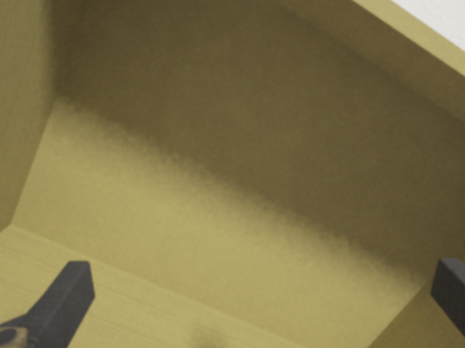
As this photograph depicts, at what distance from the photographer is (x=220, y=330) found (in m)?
0.247

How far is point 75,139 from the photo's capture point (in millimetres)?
216

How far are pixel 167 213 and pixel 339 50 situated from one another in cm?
14.6

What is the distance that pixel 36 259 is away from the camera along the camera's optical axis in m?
0.222

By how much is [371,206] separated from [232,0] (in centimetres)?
15.4

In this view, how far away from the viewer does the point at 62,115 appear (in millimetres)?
211

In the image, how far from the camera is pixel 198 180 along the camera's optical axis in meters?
0.226

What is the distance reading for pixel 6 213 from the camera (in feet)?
0.719

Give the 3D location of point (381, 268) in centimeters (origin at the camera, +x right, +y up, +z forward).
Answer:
(10.8, -6.9, 25.1)

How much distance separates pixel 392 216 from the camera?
0.236 m

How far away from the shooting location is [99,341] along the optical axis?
0.193 meters

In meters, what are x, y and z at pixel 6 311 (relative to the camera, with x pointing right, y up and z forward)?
(-0.117, -0.072, 0.182)

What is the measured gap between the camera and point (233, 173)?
0.736 ft

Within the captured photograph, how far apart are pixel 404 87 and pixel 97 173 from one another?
0.194 metres

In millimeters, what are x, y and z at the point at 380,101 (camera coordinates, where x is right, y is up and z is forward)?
(88, 43, 209)

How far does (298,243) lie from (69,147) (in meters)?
0.162
